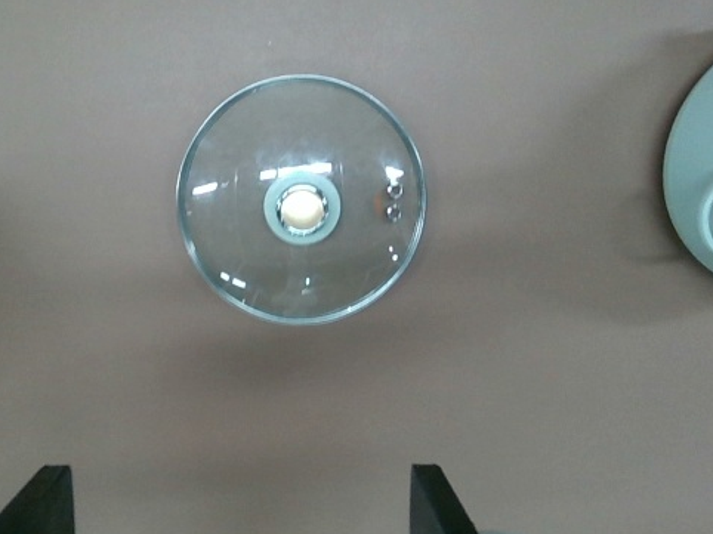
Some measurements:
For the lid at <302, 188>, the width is two hundred thirty-eight millimetres.
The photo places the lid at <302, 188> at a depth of five hundred thirty-seven millimetres.
